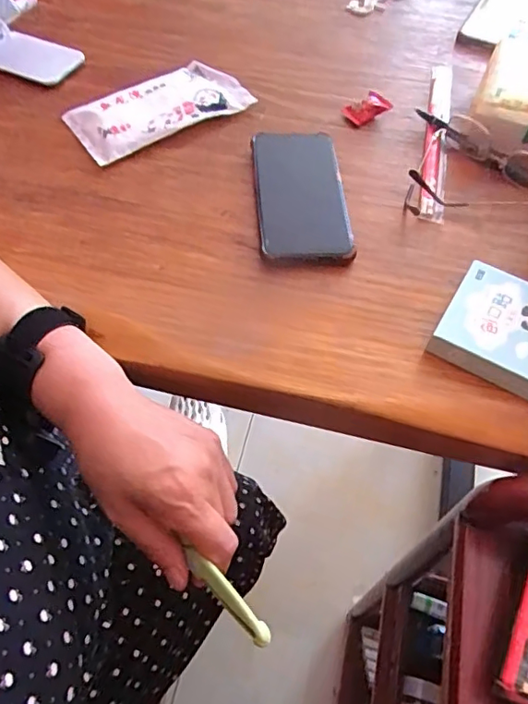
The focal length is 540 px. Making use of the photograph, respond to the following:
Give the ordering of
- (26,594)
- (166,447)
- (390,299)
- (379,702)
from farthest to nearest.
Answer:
(379,702) > (390,299) > (166,447) > (26,594)

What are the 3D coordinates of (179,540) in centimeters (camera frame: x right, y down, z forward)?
(-5.3, 11.8, 33.8)

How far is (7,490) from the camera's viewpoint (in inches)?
12.36

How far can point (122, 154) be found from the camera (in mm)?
503

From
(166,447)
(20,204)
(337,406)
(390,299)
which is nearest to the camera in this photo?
(166,447)

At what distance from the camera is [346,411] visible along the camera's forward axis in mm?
381

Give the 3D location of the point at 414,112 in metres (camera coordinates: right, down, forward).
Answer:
(0.151, -0.242, 0.545)

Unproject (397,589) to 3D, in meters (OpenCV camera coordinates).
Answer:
(0.157, 0.280, 0.636)

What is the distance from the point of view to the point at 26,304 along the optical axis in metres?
0.368

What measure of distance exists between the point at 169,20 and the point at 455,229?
17.38 inches

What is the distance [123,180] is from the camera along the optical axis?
1.612ft

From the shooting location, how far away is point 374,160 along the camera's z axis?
51.9 cm

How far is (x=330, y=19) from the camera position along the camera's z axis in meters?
0.654

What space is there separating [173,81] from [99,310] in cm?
28.3

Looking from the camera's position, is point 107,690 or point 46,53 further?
point 46,53

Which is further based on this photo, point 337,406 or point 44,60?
point 44,60

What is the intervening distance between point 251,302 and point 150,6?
0.476 metres

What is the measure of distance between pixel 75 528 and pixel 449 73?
585mm

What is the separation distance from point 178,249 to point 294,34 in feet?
1.163

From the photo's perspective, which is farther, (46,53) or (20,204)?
(46,53)

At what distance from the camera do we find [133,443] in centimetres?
32.7

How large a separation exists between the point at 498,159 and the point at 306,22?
1.008 ft

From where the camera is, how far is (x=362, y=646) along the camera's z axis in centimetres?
85.7
